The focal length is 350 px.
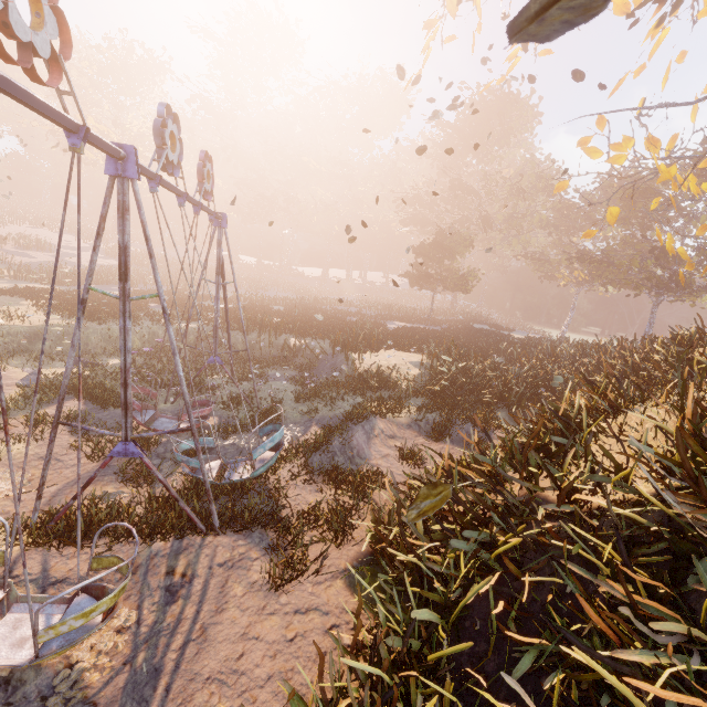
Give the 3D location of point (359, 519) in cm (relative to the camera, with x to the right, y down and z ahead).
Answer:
(12, 332, 705)

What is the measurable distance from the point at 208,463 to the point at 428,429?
23.9 ft

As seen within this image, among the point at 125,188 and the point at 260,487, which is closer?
the point at 125,188

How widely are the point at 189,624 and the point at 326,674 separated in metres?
2.09

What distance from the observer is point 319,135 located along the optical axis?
57250 mm

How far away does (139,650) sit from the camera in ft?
15.5

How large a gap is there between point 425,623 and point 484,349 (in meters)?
19.2

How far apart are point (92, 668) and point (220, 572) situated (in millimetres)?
1788

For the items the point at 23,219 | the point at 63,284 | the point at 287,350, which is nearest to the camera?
the point at 287,350

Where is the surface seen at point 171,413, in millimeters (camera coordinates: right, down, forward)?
(-5751, 1905, 11188)

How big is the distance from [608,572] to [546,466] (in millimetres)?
1617

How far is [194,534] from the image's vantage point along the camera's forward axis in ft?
20.9

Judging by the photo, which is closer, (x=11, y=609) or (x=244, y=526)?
(x=11, y=609)

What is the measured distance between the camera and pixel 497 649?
4.45m

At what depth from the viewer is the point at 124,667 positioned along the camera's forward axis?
451cm

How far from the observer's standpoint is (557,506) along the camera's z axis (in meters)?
4.52

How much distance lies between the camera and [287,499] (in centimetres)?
780

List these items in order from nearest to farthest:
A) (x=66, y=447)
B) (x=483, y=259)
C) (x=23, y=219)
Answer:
(x=66, y=447) → (x=23, y=219) → (x=483, y=259)

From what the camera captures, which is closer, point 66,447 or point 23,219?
point 66,447

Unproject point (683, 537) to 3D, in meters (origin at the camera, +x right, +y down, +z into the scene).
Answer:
(3.48, 1.94, 3.73)

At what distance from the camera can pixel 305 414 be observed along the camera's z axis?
40.4 feet

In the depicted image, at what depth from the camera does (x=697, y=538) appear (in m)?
3.33

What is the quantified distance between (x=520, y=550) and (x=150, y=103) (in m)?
74.0
